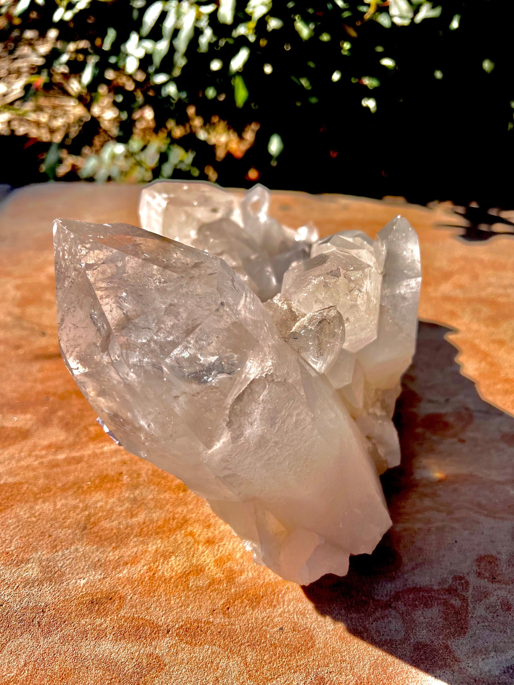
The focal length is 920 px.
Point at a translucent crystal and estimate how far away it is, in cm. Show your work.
Pixel: (249, 362)
Edge pixels: (59, 220), (388, 524)
Apparent span = √((388 - 59)² + (524 - 220)²) = 448 px
True span ≈ 14.0 cm
Depth = focal length · true span / apparent span = 920 · 14.0 / 448 = 28.8 cm
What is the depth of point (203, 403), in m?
0.27
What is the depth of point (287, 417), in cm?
27.9
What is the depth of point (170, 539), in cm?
32.8
